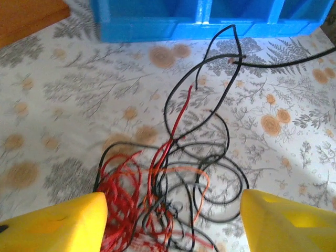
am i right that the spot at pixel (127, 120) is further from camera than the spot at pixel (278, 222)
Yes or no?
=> Yes
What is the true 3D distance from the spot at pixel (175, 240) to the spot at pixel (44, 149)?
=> About 18.8 cm
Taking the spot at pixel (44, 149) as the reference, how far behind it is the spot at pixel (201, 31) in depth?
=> About 9.9 cm
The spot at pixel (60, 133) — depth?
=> About 24.9 cm
